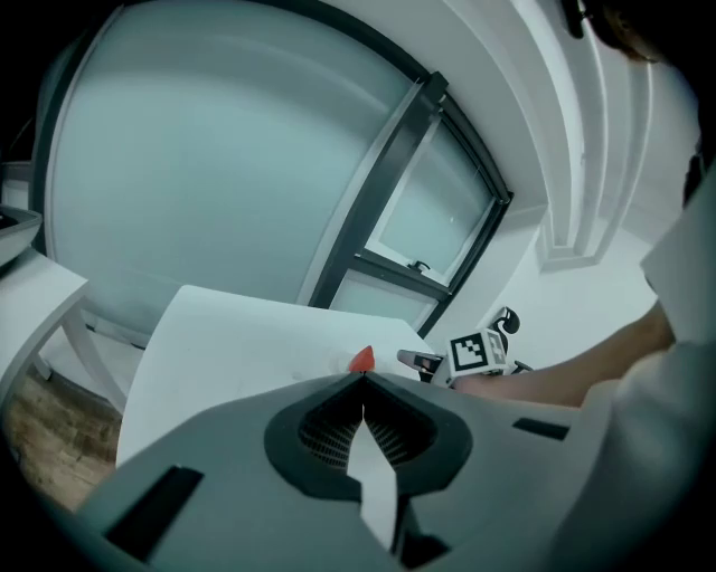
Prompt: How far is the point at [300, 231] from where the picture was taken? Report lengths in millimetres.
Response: 638

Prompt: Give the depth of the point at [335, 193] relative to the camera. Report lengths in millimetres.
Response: 608

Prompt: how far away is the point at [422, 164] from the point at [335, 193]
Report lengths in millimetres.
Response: 433

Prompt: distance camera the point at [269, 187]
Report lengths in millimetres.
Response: 514

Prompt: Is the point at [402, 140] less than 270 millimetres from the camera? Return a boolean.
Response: false

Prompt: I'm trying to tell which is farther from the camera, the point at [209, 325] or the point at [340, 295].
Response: point at [340, 295]

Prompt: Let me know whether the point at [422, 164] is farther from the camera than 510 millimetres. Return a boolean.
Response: true

